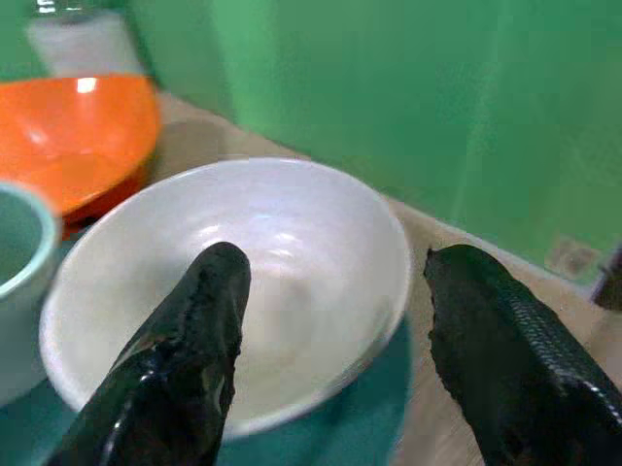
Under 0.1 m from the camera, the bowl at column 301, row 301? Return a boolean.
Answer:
false
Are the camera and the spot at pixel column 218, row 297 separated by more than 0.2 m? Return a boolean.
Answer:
false
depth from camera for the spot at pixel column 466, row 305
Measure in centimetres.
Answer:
7.8 cm
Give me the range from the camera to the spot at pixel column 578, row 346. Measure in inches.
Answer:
2.4 in
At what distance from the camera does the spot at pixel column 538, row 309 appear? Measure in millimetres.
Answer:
67 mm
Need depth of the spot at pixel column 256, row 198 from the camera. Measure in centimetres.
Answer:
22.0 cm
